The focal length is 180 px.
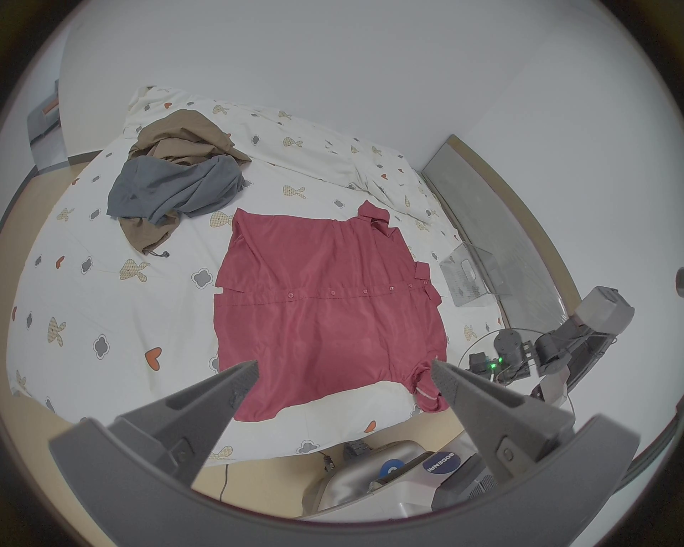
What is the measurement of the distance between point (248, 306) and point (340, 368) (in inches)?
9.09

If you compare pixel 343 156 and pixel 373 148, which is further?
pixel 373 148

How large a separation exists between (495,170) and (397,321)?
1.205 metres

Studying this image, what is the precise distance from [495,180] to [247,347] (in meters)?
1.402

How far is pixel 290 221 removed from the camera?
50.7cm

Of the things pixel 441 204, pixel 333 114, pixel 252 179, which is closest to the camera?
pixel 252 179

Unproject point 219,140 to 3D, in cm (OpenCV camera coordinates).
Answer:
(-35.2, -38.5, 39.7)

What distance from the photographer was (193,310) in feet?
0.997

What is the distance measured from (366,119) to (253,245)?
1077mm

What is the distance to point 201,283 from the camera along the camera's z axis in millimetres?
334

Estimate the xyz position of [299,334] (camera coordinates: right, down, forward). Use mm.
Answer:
(-87, 122, 363)

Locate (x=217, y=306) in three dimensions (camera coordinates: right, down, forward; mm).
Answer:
(-247, 63, 320)

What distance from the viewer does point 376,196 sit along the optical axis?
0.782 meters

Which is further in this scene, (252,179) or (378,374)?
(252,179)

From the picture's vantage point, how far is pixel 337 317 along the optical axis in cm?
42.6

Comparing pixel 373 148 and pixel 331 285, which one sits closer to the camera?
pixel 331 285

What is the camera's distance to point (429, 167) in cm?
128.3

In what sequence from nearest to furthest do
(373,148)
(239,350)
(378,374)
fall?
(239,350) < (378,374) < (373,148)

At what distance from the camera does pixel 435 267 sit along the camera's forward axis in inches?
28.19

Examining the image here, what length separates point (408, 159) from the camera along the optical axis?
122.7 cm

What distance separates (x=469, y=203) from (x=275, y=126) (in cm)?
118.5

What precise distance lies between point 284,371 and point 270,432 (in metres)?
0.122

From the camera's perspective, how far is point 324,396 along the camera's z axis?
1.060 ft
